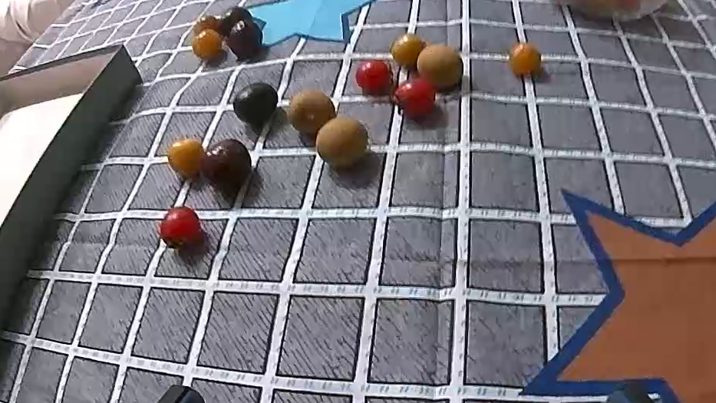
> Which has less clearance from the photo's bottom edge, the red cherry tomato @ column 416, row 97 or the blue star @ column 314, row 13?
The red cherry tomato
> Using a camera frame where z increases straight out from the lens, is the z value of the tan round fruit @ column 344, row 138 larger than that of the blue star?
No
